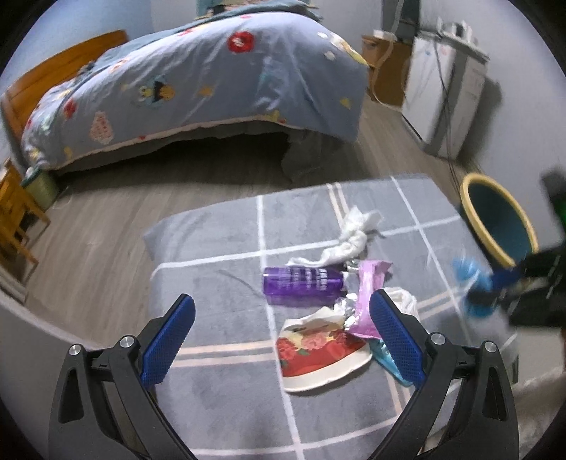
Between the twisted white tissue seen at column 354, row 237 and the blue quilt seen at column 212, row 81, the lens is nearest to the twisted white tissue.
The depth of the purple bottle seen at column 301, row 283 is 229 mm.
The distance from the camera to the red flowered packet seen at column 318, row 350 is 190 mm.
